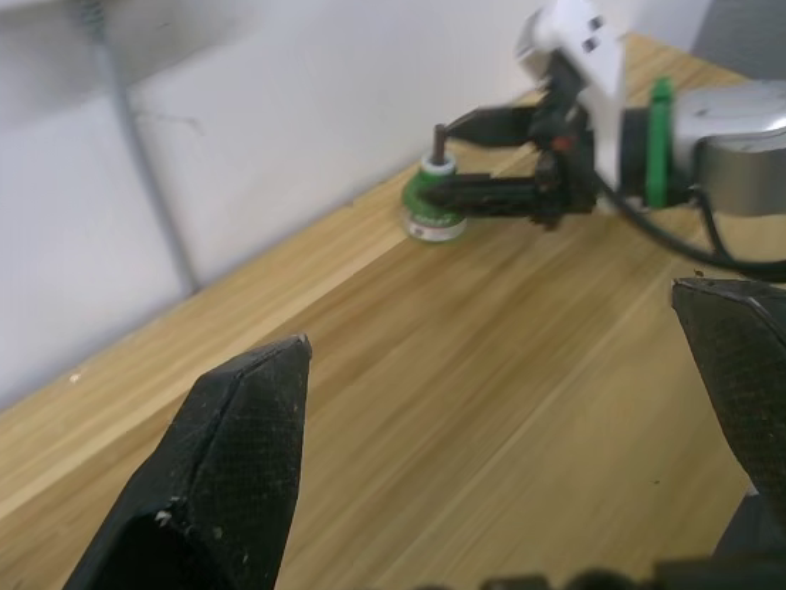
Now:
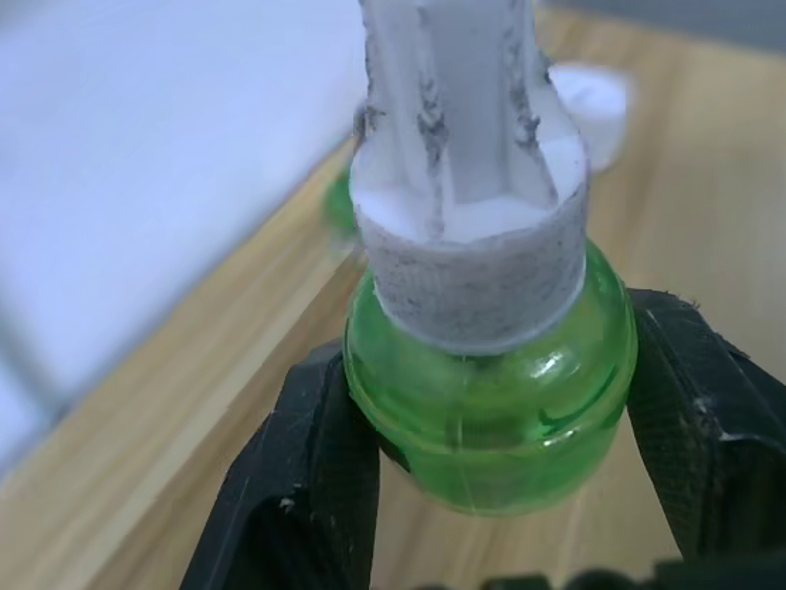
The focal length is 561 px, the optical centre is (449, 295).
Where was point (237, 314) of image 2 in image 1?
[322, 253]
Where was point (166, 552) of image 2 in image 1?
hidden
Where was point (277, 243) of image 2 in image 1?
[367, 211]
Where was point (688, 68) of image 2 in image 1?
out of view
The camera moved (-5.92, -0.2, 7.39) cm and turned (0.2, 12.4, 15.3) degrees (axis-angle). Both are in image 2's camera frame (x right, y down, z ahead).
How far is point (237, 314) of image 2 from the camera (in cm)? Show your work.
Match in image 1: (322, 253)
Lens distortion: small
Corrected for the turn = (322, 253) rotated by (-0.2, -12.4, -15.3) degrees = (180, 306)
Shift in x = 180 − 237 = -57 px
Pixels from centre = 180 − 449 = -269 px
Depth = (focal length × move right − pixels from centre × move ahead) / shift = (561 × (-5.92) − (-269) × 7.39) / (-57) = (-3321.12 − (-1987.91)) / (-57) = -1333.21 / (-57) = 23.4 cm
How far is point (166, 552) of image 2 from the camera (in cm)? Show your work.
Match in image 1: hidden, so can't triangulate
Estimated depth ≈ 17.3 cm
